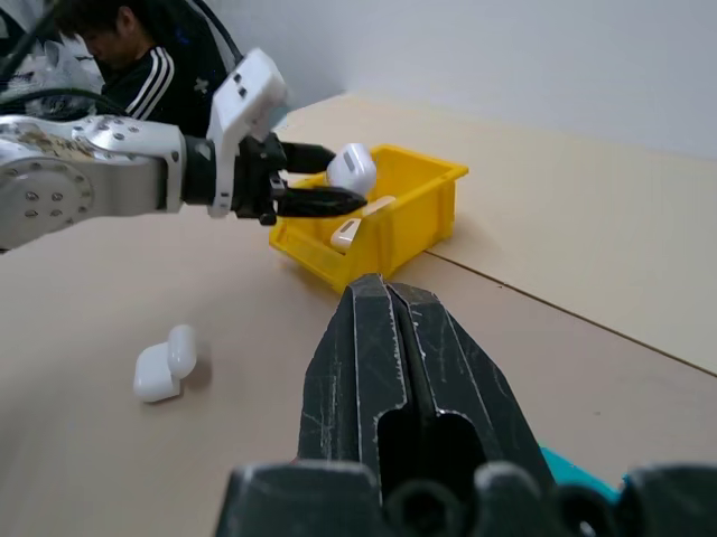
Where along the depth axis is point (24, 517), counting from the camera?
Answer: Around 26.9 centimetres.
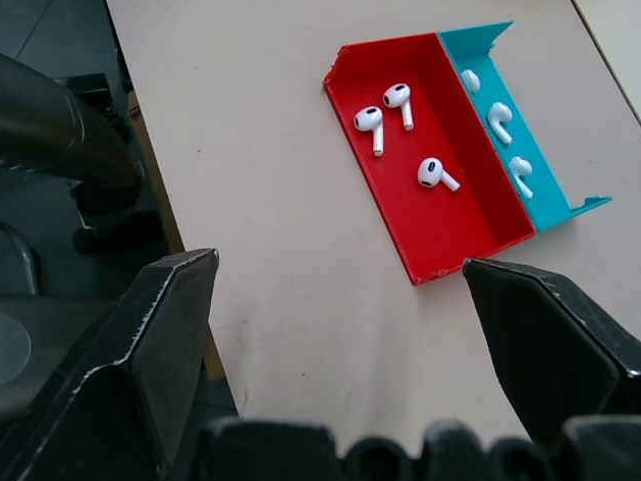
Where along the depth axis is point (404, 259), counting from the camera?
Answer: Around 24.6 centimetres.
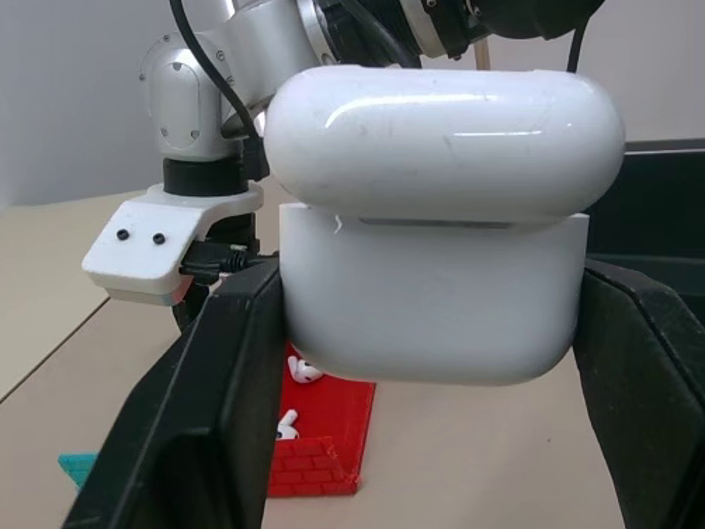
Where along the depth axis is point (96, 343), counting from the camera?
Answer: Around 45.9 centimetres.
